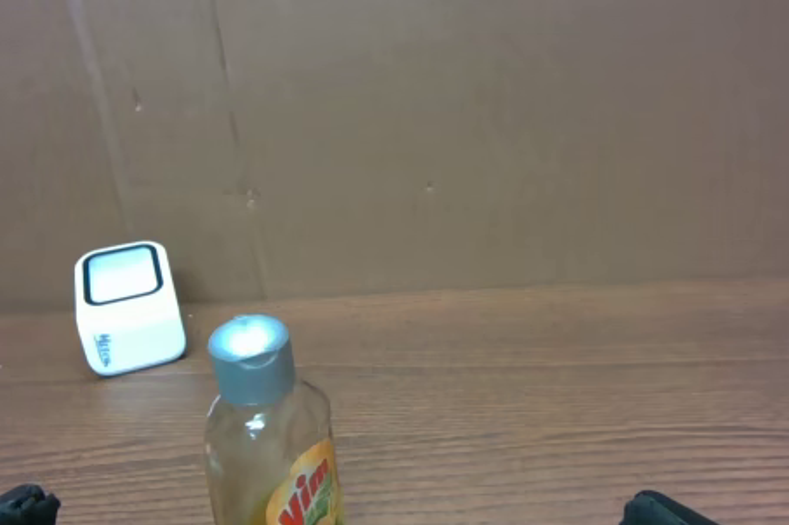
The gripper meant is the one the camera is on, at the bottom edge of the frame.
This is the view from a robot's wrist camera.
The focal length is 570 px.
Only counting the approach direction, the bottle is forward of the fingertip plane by 11 centimeters.
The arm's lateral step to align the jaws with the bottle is 3 centimeters to the left.
